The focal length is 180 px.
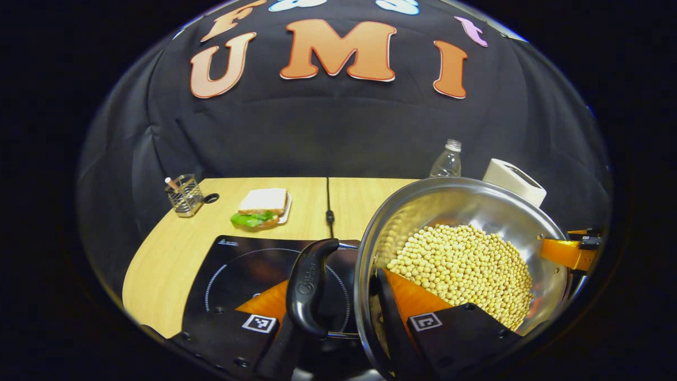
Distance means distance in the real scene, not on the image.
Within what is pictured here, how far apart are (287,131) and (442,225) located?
549 mm

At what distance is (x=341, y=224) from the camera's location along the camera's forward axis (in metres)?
0.387

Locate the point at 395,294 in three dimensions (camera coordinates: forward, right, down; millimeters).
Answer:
(87, 35, 73)

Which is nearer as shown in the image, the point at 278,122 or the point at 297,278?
the point at 297,278

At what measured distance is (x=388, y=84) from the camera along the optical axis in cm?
44.4

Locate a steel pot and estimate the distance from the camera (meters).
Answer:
[473,206], 0.195 meters

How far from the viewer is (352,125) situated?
53.0cm

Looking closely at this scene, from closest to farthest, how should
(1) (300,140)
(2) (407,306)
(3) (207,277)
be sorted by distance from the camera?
(2) (407,306) < (3) (207,277) < (1) (300,140)

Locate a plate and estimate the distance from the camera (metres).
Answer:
(287,210), 0.402 metres

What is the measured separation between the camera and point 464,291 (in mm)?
125

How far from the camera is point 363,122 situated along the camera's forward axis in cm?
52.4

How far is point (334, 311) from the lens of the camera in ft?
0.548

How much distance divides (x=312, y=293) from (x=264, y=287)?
162 mm

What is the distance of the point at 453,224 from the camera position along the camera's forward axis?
8.23 inches

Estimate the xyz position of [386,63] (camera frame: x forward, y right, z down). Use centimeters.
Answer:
(40.1, 14.7, -45.1)

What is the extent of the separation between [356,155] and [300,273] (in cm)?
54.8

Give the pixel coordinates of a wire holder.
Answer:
[185, 193]

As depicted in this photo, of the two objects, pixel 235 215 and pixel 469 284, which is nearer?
pixel 469 284

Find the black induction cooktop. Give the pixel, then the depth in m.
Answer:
[239, 269], 0.211 m

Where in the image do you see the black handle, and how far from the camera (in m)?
(310, 287), 0.084 m

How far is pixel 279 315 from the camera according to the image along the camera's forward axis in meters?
0.067

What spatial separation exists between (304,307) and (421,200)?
0.529ft
